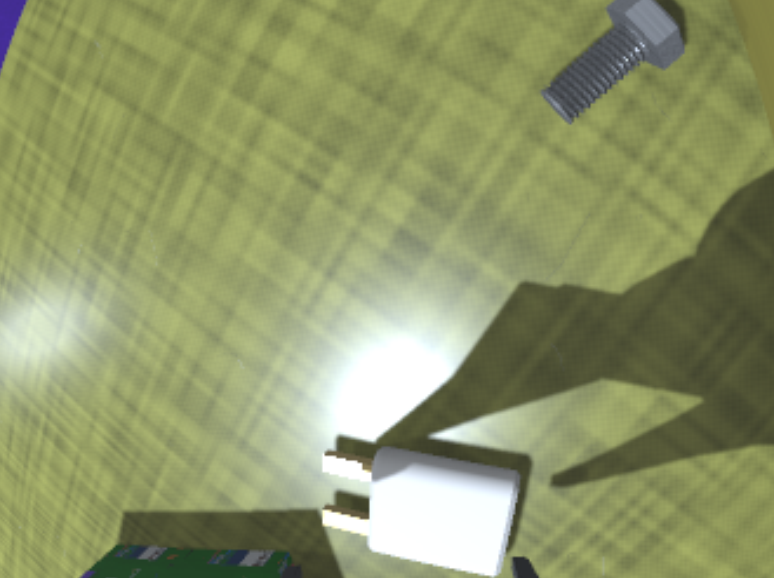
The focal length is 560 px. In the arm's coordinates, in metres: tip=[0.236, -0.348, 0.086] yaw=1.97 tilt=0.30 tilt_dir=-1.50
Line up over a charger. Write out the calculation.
Charger: at (429, 508)
Spot straight below the gripper: (425, 523)
Gap right in the image ≈ 0.001 m
Gap up in the image ≈ 0.006 m
Image right, in the arm's axes = (cos(yaw), sin(yaw)) = (cos(1.97), sin(1.97)) = (-0.389, 0.921)
Image up, in the arm's axes = (-sin(yaw), cos(yaw)) = (-0.921, -0.389)
Move = gap right × image right + gap up × image up = 0.001 × (-0.389, 0.921) + 0.006 × (-0.921, -0.389) = (-0.006, -0.001) m
Goal = tip + move = (0.236, -0.348) + (-0.006, -0.001) = (0.230, -0.349) m
Distance to move = √((-0.006)² + (-0.001)²) = 0.006 m
Lined up before the move (within 0.02 m)? 0.006 < 0.02, so yes
